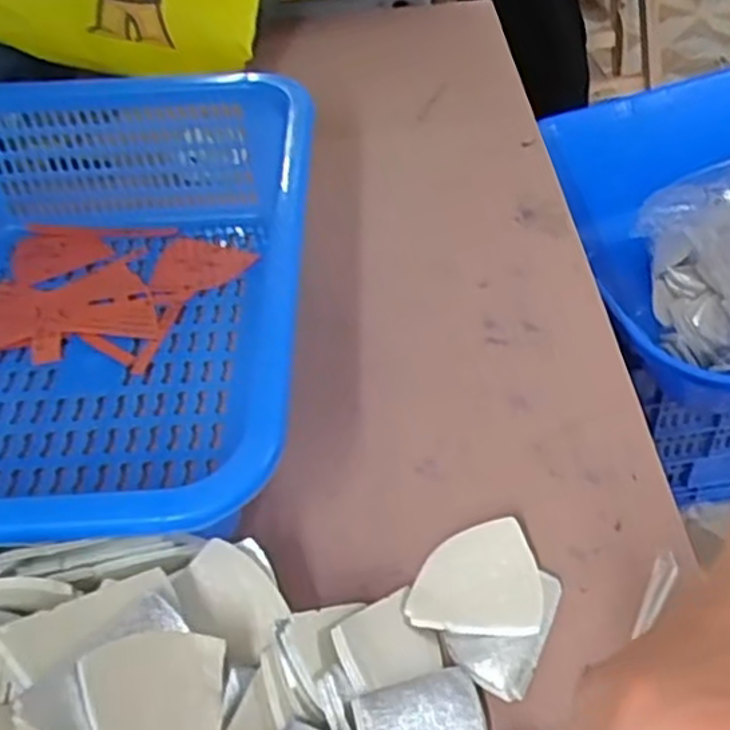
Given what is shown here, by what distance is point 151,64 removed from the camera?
86.2 centimetres

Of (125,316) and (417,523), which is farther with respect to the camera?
(125,316)

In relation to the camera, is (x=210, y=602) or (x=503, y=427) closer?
(x=210, y=602)

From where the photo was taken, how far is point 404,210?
778mm

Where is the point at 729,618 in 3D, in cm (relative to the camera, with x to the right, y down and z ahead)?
(12.3, 8.6, 27.0)

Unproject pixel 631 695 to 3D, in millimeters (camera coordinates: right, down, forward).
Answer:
(82, 101, 250)

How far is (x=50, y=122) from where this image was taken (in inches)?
28.34

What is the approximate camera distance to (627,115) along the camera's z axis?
1.129 m

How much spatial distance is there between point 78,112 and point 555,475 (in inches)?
19.34

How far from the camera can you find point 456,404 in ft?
2.001

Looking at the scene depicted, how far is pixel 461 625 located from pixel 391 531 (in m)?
0.084

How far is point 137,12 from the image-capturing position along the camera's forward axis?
0.808m

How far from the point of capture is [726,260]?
0.869 meters

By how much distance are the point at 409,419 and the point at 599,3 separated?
2.012 meters

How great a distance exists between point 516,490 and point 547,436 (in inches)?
1.91

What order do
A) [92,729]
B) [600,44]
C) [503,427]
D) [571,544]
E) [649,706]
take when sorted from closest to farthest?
1. [649,706]
2. [92,729]
3. [571,544]
4. [503,427]
5. [600,44]

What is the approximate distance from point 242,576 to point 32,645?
0.364 feet

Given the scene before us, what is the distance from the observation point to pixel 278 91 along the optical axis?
2.260 feet

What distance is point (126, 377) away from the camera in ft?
2.118

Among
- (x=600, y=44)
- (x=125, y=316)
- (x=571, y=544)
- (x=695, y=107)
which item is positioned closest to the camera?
(x=571, y=544)

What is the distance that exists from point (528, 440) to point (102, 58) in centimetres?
58.9

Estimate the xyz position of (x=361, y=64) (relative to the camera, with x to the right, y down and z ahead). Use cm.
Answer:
(-0.3, -32.7, 89.8)

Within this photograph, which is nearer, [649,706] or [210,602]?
[649,706]
